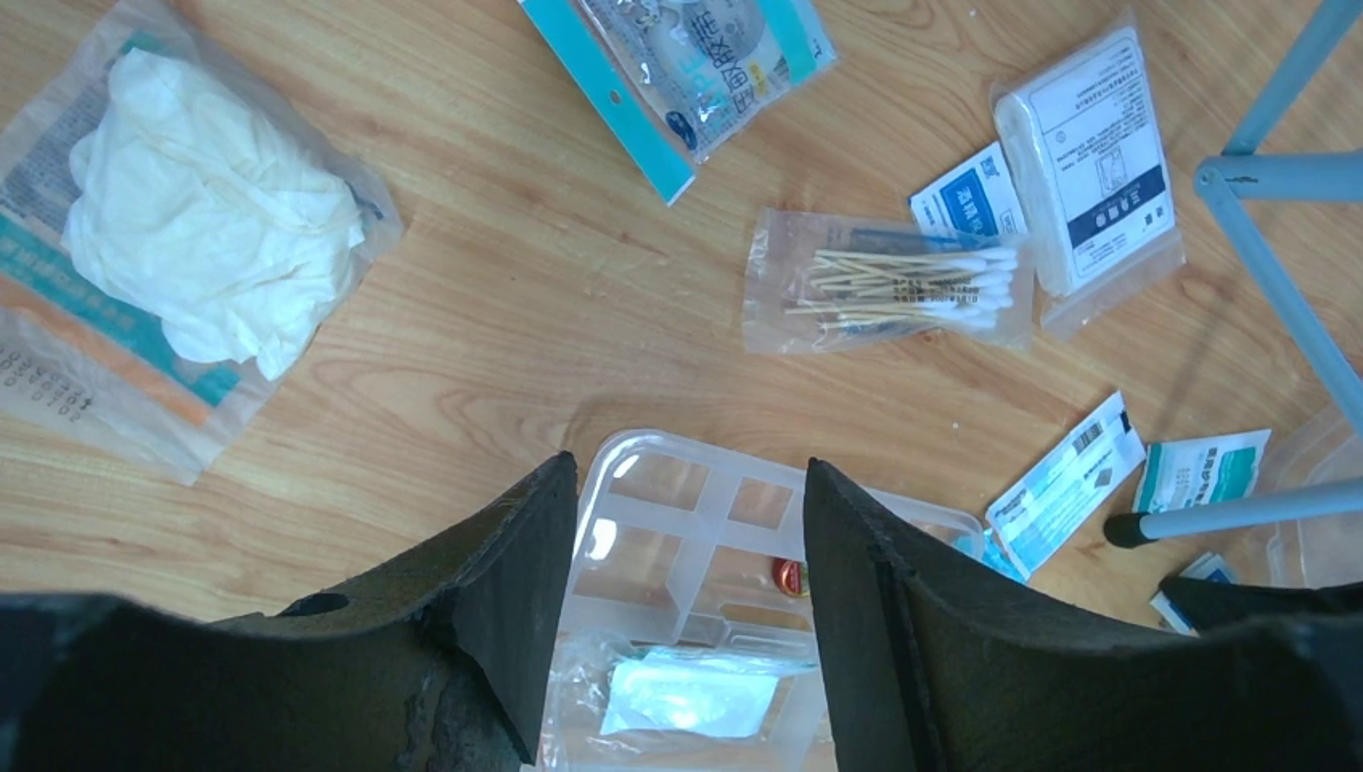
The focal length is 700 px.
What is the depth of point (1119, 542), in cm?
39.8
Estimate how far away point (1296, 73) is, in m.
0.246
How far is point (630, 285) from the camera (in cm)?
27.0
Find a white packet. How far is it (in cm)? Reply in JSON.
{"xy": [1076, 113], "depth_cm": 29.2}
